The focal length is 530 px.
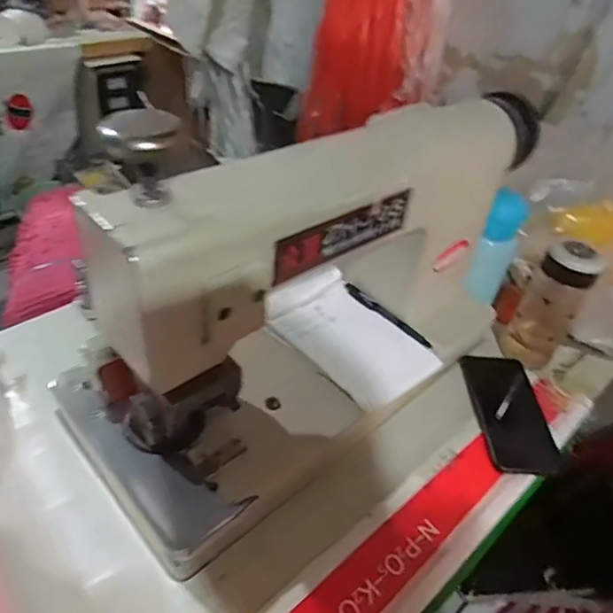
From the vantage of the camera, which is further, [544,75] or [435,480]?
[544,75]

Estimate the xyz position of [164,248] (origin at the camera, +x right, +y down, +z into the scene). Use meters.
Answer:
(-0.092, -0.037, 0.344)

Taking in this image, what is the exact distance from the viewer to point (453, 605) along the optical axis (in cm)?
108.8

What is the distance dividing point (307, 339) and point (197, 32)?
123.1 cm

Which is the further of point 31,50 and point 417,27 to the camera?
point 31,50

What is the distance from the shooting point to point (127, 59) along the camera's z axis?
149.7 centimetres

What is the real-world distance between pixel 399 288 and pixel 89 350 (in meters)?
0.35

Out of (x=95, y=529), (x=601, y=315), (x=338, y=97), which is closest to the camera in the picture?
(x=95, y=529)

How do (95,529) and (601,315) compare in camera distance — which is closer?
(95,529)

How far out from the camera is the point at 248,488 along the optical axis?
493 millimetres

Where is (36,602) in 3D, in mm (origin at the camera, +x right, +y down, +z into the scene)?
(-210, 231, 416)

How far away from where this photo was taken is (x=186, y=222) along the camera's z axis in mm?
353

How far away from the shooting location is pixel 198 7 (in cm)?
143.8

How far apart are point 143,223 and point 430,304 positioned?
0.38 metres

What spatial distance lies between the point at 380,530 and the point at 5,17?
59.25 inches

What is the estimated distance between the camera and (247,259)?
38.7 centimetres

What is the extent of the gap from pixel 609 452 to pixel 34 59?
160.4 cm

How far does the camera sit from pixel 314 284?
67.2 centimetres

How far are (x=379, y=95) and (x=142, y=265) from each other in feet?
2.90

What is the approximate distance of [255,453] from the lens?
504 millimetres

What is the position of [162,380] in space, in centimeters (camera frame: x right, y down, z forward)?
(-11.2, 5.7, 41.4)

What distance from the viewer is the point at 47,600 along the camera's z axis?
0.42m

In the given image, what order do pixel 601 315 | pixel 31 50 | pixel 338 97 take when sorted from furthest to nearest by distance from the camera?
1. pixel 31 50
2. pixel 338 97
3. pixel 601 315
